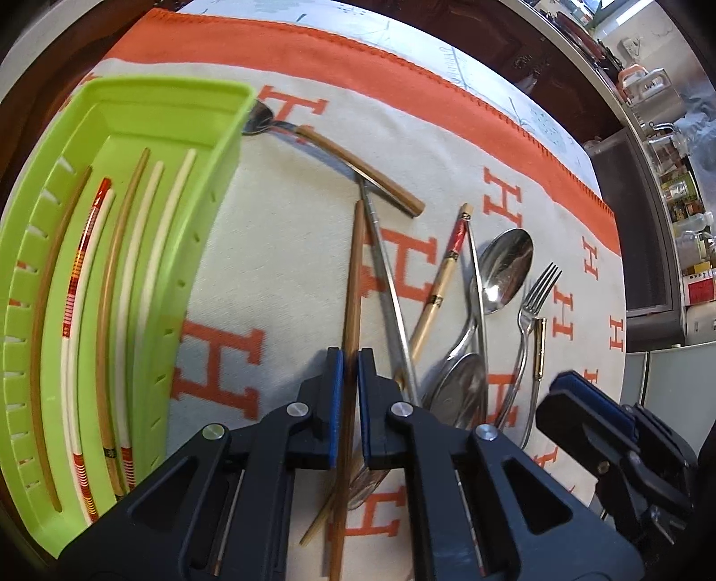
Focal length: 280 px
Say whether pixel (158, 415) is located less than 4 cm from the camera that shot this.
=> no
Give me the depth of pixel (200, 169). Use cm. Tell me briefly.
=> 12.4 cm, roughly.
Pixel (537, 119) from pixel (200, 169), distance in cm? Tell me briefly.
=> 41.2 cm
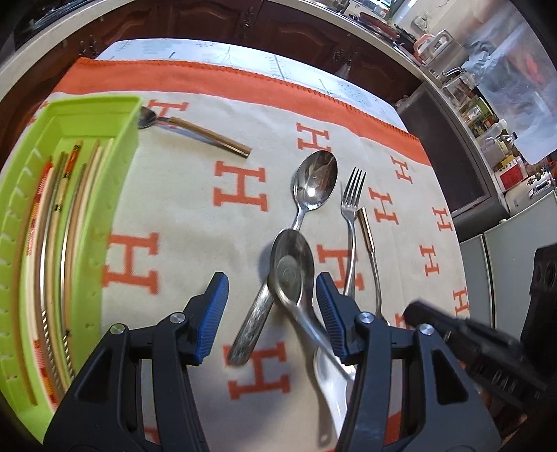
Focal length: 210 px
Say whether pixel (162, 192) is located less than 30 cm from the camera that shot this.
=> yes
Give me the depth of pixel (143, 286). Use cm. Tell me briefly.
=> 12.4 cm, roughly.
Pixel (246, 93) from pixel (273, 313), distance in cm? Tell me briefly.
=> 25.0 cm
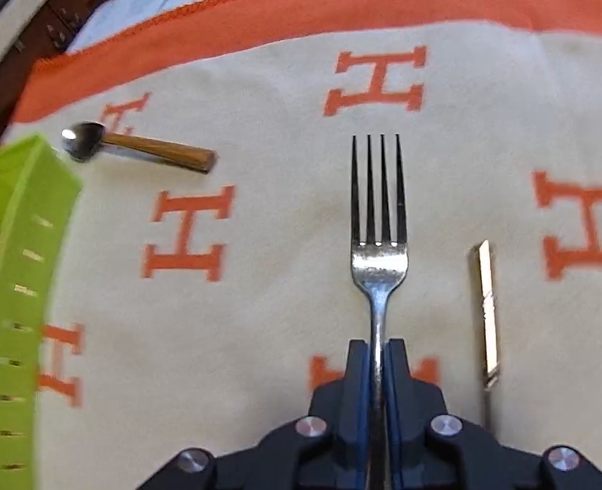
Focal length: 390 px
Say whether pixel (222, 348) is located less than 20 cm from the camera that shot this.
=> yes
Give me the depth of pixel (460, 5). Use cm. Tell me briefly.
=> 18.0 cm, roughly.
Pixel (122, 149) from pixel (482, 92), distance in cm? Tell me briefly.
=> 20.8 cm
